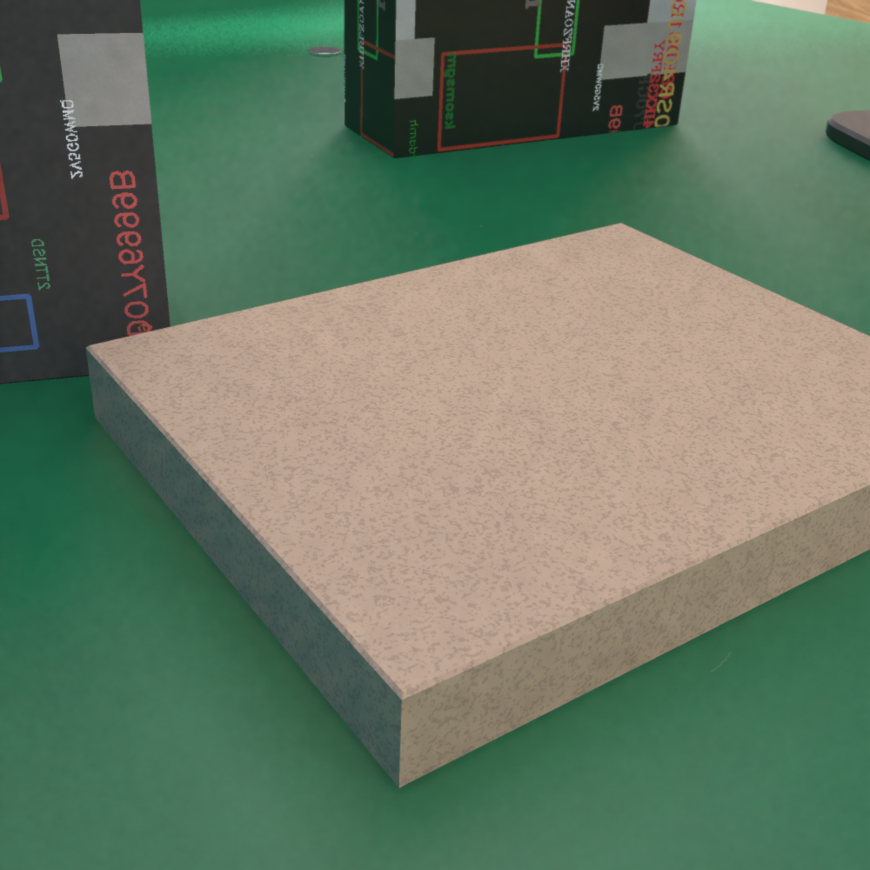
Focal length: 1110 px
distance from camera to the box at <502, 471> (cm)? Answer in a sentence.
Relative to the camera, the box at <502, 471> sits at a depth of 25.7 cm.
Depth check: is the coin at <324, 51> in front of point <81, 315> from the camera's point of view? Yes or no?
No
How far away does point <445, 337> sit from the point where this was shot (cm)? Answer in a sentence.
Point <445, 337> is at a depth of 31.6 cm.
Which one is deeper in the image, point <90, 354> or point <720, 614>? Answer in a sentence.
Comparing point <720, 614> with point <90, 354>, the object at greater depth is point <90, 354>.
Is point <51, 321> or point <292, 58> the nearer one? Answer in a sentence.
Of the two, point <51, 321> and point <292, 58>, the one nearest the camera is point <51, 321>.
depth from camera for point <9, 333>
Measure in cm. Answer in a sentence.
The z-distance from the camera to point <9, 333> is 32.3 cm.
Any idea how far the box at <502, 471> is from the coin at <324, 51> (cm)? Answer in a sentence.
Measured in 3D, the distance from the box at <502, 471> to the coin at <324, 51> is 53.2 cm.
Please compute the straight-line distance between point <9, 333> and point <292, 58>. Measure in cm. Answer in a sentence.
Taking depth into account, point <9, 333> and point <292, 58> are 43.6 cm apart.
